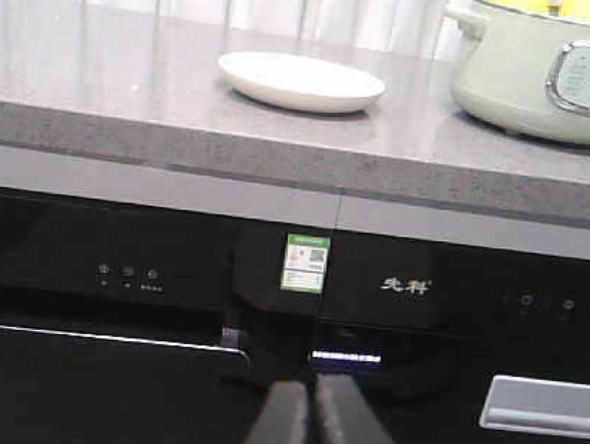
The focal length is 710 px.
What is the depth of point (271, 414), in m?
0.10
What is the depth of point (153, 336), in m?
0.75
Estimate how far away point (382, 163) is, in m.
0.68
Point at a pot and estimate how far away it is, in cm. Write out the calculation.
Location: (537, 74)
Opposite edges: (549, 138), (568, 21)
Size in pixels = sqrt((568 - 549)^2 + (138 - 21)^2) = 119 px
Physical size: about 12.2 cm
Depth = focal length * physical size / size in pixels = 710 * 12.2 / 119 = 72.8 cm
